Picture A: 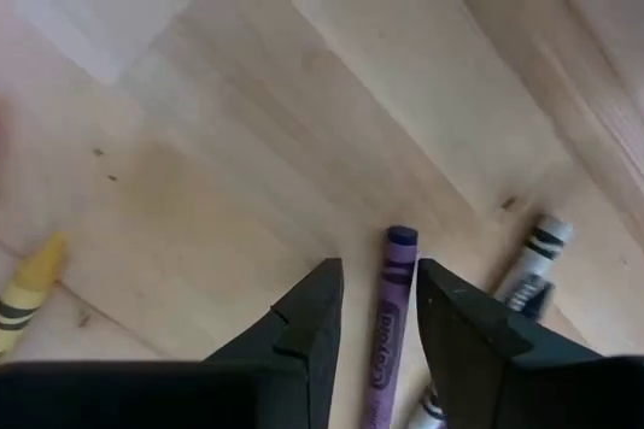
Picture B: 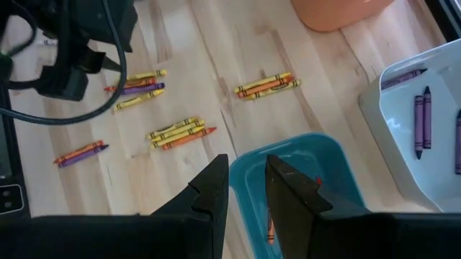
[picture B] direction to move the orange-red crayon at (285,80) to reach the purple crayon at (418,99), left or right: right
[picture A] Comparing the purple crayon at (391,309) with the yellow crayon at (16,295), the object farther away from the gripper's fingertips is the yellow crayon.
